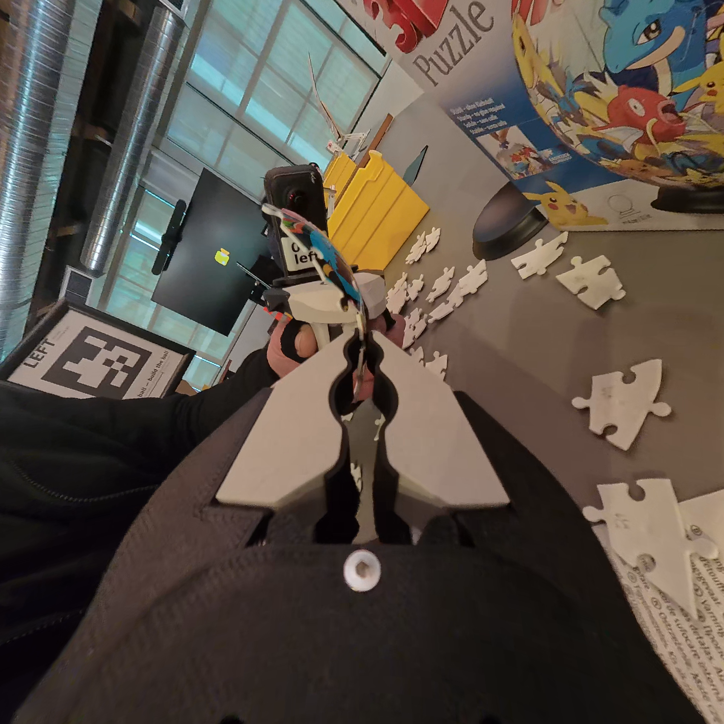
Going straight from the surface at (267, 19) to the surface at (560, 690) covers 543.5 cm.
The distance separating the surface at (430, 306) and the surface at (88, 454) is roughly 39.5 cm.
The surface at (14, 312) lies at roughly 297.6 cm from the camera.
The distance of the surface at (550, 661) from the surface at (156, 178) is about 534.8 cm.
